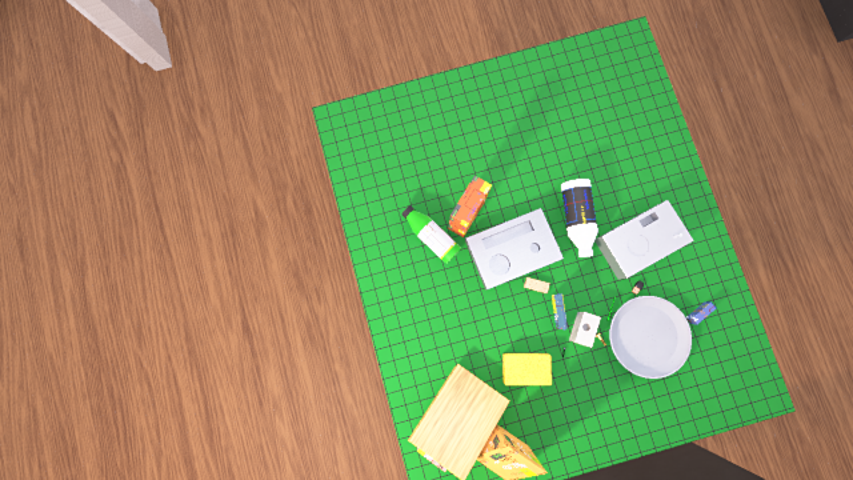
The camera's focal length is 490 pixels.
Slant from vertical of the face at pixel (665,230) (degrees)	89
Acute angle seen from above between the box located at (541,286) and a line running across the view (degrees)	15
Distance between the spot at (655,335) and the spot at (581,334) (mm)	178
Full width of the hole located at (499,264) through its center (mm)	47
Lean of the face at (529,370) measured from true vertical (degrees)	90
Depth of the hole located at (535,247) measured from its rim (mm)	16
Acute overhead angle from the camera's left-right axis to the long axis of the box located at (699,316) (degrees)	38
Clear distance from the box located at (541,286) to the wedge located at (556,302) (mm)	12
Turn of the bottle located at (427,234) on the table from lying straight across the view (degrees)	44
